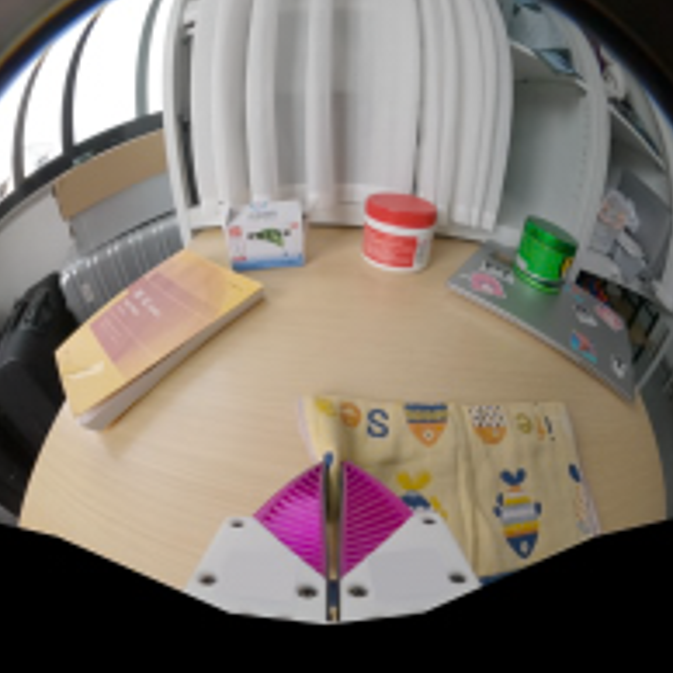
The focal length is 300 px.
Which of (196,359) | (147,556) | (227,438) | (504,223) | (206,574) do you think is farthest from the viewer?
(504,223)

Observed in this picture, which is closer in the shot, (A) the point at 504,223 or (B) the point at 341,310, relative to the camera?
(B) the point at 341,310

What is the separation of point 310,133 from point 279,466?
0.393 m

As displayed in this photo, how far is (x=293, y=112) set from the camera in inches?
13.59

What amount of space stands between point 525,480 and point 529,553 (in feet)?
0.206

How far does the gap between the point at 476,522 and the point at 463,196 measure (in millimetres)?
422

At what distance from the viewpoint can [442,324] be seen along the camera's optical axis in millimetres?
321

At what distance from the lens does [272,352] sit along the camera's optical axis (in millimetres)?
285

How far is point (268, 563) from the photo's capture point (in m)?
0.069

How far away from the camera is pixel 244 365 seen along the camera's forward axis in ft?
0.887

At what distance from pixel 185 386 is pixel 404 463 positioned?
0.649ft

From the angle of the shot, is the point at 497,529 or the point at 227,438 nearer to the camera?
the point at 497,529

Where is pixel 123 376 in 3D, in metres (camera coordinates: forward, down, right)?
(0.225, 0.034, -0.194)

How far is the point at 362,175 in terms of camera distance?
425 millimetres

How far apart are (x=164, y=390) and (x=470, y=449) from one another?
10.54 inches

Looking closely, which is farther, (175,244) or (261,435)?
(175,244)

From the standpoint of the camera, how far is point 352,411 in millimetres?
231

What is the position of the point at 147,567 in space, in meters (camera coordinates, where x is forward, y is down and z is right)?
(0.128, 0.158, -0.130)

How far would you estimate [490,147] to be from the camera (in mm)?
332

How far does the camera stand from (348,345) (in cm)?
29.4

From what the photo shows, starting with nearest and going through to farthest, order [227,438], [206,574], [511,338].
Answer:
[206,574] → [227,438] → [511,338]

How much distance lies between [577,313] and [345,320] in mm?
336

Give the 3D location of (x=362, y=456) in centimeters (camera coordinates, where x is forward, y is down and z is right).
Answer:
(20.4, 8.4, 1.9)
